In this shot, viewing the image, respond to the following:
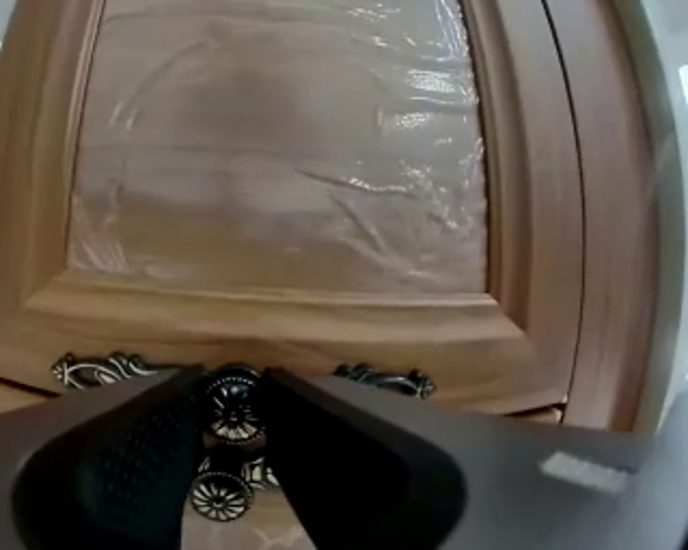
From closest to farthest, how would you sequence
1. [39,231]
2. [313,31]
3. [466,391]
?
1. [39,231]
2. [313,31]
3. [466,391]

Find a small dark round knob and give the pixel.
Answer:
(231,410)

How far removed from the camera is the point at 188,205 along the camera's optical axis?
11.2cm

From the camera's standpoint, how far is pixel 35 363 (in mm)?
93

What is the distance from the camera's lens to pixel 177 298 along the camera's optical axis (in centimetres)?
11.2

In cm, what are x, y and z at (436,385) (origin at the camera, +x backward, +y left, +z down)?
(-13.9, -3.9, 4.5)

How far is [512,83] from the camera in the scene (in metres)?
0.146

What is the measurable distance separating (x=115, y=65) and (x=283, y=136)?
8.2 cm

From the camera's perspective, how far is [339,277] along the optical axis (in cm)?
12.9

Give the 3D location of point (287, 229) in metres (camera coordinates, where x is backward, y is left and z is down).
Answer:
(-0.123, 0.021, -0.017)

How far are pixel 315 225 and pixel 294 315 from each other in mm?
36

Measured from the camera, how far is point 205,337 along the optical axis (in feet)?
0.369

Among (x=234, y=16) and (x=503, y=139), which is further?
(x=503, y=139)

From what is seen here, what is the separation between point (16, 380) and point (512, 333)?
21.5 centimetres

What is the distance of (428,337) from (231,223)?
0.090 m

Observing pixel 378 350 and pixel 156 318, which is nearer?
pixel 156 318

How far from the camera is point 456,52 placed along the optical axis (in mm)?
139

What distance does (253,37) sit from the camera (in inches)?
4.37
